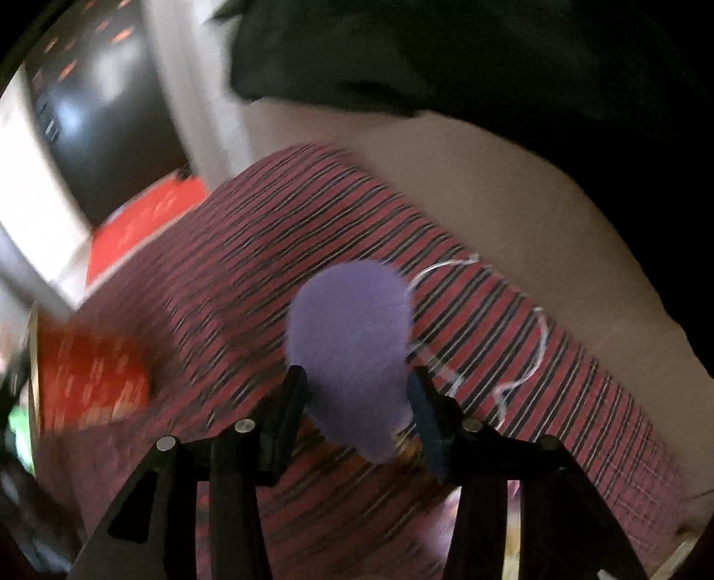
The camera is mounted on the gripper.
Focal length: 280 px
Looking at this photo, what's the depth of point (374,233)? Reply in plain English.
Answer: Seen from the camera, point (374,233) lies at a depth of 0.220 m.
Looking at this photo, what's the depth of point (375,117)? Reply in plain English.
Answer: Seen from the camera, point (375,117) lies at a depth of 0.207 m.
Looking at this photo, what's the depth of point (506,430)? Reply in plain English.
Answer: Seen from the camera, point (506,430) lies at a depth of 0.127 m.
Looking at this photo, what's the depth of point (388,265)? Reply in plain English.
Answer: Seen from the camera, point (388,265) lies at a depth of 0.201 m.
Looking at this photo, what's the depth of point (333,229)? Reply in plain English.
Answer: Seen from the camera, point (333,229) lies at a depth of 0.224 m.
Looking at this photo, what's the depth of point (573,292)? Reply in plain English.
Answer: Seen from the camera, point (573,292) lies at a depth of 0.143 m.
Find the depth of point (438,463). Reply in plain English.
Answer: The camera's distance to point (438,463) comes out to 0.069 m.
